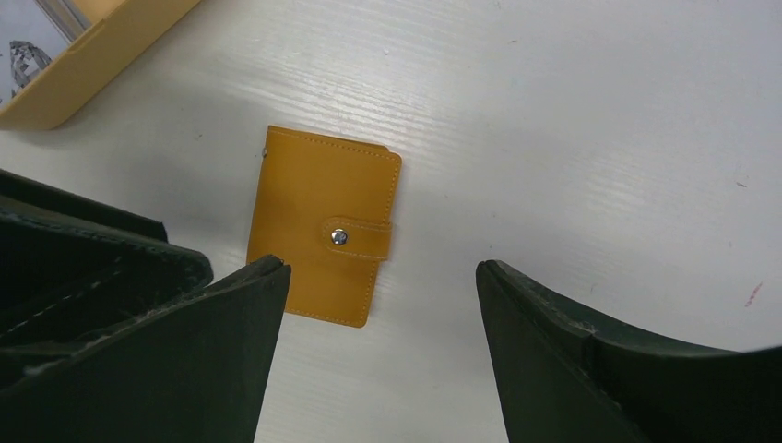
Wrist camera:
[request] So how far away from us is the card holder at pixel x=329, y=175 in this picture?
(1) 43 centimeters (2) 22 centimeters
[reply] (2) 22 centimeters
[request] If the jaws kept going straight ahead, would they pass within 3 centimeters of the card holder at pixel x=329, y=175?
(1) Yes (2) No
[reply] (2) No
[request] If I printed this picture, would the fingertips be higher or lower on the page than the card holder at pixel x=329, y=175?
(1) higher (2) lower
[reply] (2) lower
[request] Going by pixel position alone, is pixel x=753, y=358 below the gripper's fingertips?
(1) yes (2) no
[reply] (1) yes
